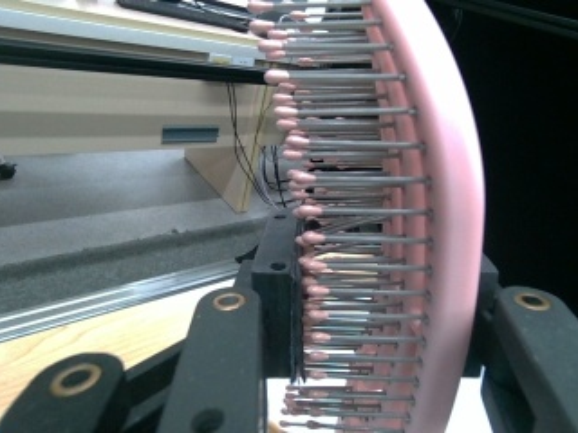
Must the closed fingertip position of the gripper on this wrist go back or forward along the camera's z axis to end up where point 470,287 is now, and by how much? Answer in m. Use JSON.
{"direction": "back", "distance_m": 0.041}

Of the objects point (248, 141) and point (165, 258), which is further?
point (248, 141)

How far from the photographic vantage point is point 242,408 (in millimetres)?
51

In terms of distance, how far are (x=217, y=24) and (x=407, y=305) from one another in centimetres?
152.4

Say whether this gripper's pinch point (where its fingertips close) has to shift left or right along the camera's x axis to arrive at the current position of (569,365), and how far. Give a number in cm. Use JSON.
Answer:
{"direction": "right", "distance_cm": 2.4}

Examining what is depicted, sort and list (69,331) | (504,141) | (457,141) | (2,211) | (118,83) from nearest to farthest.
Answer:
1. (457,141)
2. (69,331)
3. (504,141)
4. (118,83)
5. (2,211)

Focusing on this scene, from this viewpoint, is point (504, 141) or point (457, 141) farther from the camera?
point (504, 141)

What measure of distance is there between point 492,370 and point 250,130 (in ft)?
5.22

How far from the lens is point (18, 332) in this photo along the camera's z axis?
1.05 metres

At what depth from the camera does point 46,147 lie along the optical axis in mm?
1226

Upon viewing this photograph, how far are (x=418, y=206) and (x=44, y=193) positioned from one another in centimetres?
182.4

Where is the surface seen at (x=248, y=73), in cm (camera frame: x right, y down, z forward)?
(-11.0, -39.5, 108.5)

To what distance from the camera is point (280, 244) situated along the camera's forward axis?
0.09 metres

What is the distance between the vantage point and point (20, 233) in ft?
4.56

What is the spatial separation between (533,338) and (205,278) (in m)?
1.39

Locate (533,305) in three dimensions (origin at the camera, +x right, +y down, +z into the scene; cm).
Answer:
(4.5, 1.7, 6.9)

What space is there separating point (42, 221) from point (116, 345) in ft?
4.25

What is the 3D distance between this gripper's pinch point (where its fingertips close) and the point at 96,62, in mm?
926

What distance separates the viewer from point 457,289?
0.234ft

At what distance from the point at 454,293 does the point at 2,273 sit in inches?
57.75

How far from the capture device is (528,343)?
2.36 inches

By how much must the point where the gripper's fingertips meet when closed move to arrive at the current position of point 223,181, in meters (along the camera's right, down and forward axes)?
(-0.321, -0.172, 1.747)

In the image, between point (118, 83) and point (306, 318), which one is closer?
point (306, 318)

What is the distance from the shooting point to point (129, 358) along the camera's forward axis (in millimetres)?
387

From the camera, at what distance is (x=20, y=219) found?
1454 millimetres

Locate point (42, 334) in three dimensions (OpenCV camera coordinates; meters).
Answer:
(-0.236, 0.114, 0.391)

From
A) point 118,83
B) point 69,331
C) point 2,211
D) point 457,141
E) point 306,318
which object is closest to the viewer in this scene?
point 457,141
